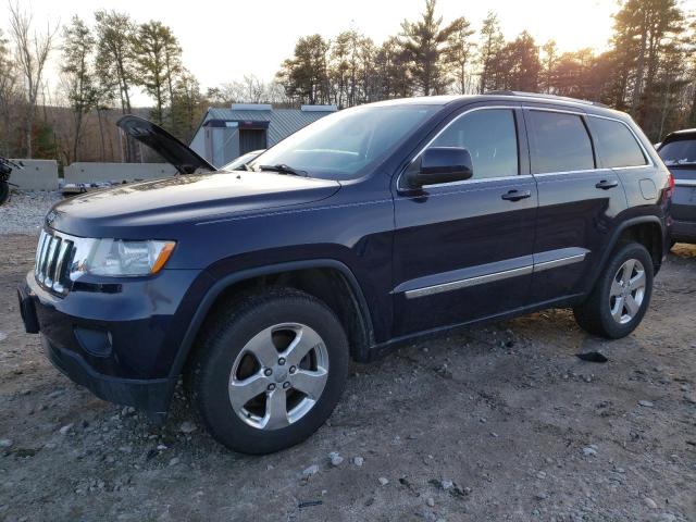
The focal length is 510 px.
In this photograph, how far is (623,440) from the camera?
9.12 ft

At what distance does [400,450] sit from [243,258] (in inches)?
51.7

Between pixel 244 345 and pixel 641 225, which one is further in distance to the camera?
pixel 641 225

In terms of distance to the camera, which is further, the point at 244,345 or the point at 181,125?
the point at 181,125

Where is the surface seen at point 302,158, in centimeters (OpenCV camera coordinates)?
(-30, -68, 337)

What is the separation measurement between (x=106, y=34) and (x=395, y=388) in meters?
45.0

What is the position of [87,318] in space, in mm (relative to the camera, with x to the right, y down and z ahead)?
(-1126, 247, 2186)

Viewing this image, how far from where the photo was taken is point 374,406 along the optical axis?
3143 millimetres

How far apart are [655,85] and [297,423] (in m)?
39.3

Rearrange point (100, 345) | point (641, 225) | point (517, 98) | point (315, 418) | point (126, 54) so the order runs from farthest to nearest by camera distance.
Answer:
point (126, 54)
point (641, 225)
point (517, 98)
point (315, 418)
point (100, 345)

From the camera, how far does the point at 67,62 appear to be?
39.1 metres

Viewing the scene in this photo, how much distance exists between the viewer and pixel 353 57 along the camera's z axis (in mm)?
45781

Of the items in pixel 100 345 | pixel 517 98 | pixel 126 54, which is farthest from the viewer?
pixel 126 54

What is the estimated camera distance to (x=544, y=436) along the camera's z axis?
2818mm

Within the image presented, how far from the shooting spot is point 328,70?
4466 centimetres

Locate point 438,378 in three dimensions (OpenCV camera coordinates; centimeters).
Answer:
(63, 82, 351)

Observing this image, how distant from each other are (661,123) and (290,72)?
29314 mm

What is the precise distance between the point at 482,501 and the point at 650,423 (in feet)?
4.43

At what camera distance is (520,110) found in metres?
3.53

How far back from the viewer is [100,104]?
41062 millimetres

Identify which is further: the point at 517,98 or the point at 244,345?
the point at 517,98

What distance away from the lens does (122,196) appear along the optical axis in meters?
2.68

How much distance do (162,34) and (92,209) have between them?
4459cm
